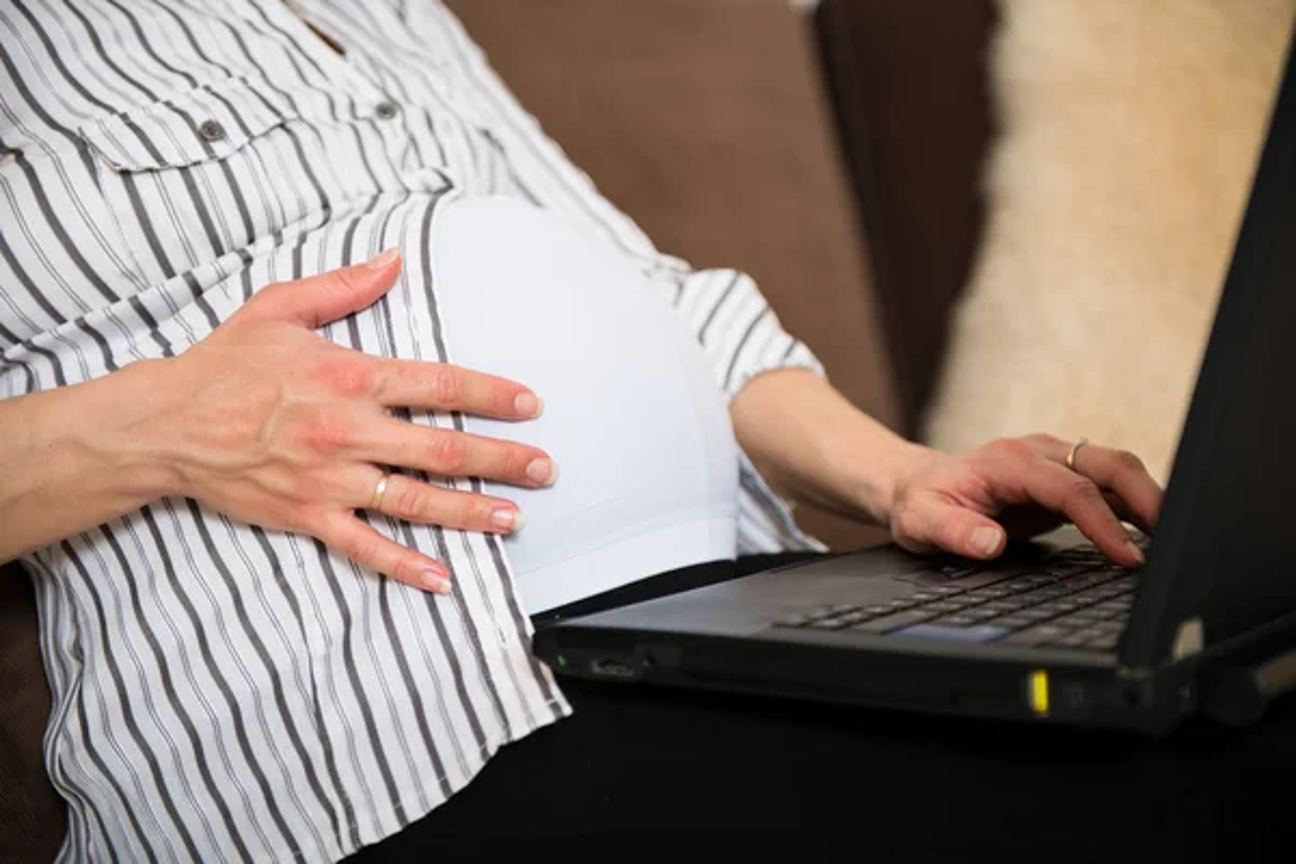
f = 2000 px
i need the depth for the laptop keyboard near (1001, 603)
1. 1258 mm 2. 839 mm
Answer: 2
